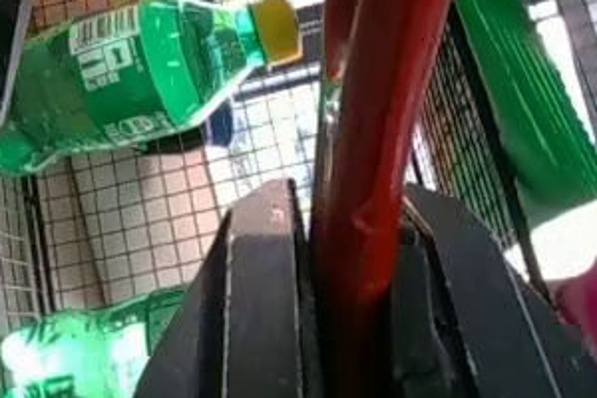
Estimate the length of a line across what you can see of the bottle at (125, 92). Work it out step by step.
Physical span ≈ 5.7 cm
Edges: (101, 14), (140, 141)
Apparent span = √((140 - 101)² + (141 - 14)²) = 133 px
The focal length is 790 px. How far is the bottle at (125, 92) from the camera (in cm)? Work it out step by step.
Distance from the camera = focal length × physical span / apparent span = 790 × 5.7 / 133 = 33.9 cm
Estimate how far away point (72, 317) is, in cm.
35.9
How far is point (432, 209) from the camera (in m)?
0.083
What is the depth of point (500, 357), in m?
0.065
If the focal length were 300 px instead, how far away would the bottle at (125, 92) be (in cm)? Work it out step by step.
Distance from the camera = focal length × physical span / apparent span = 300 × 5.7 / 133 = 12.9 cm
